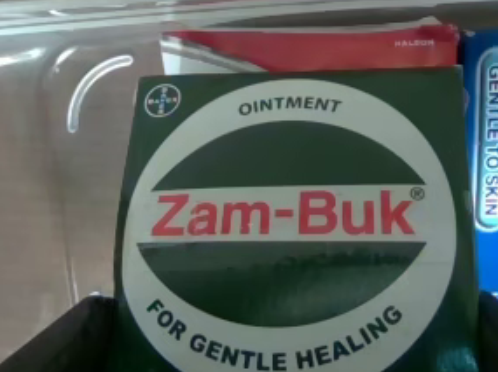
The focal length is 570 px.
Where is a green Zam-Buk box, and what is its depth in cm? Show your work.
Pixel: (297, 289)
Opposite edges: (117, 245), (473, 243)
Size in pixels = √((473 − 117)² + (245 − 243)²) = 356 px
Real size ≈ 5.5 cm
Distance from the camera = focal length × real size / size in pixels = 570 × 5.5 / 356 = 8.8 cm
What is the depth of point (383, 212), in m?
0.089
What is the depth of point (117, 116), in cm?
17.6
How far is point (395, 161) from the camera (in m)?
0.092
